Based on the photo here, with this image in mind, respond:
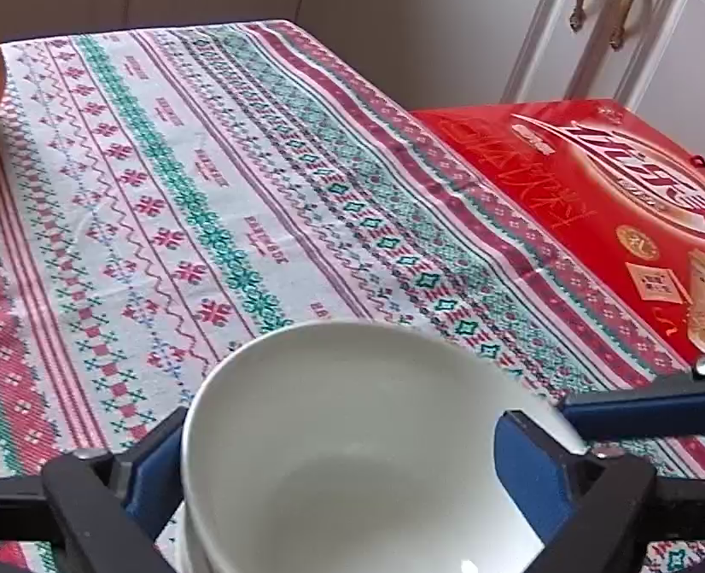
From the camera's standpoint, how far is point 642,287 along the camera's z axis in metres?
0.422

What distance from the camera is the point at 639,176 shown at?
1.801 feet

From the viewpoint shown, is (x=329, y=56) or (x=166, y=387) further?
(x=329, y=56)

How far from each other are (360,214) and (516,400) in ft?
0.708

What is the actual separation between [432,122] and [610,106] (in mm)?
289

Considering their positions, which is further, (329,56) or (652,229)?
(329,56)

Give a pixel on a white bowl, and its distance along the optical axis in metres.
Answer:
(351,458), 0.179 metres

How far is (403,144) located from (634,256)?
0.193m

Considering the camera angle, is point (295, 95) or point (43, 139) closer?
point (43, 139)

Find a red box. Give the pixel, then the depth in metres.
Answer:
(624, 201), 0.502 metres

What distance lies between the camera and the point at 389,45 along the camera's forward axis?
3.525 feet

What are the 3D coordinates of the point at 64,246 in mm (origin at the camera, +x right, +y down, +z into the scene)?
(-145, -20, 298)

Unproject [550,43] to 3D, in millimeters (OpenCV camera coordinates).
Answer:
(277, -339, 818)

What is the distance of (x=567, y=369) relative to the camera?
1.067 ft

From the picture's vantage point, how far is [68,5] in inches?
36.23

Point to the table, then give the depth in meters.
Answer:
(154, 210), 0.337 meters

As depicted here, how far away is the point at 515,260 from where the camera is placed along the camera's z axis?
1.249 feet

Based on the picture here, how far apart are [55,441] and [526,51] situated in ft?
2.721

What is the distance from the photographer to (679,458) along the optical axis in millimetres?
294

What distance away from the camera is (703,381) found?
16.0 centimetres
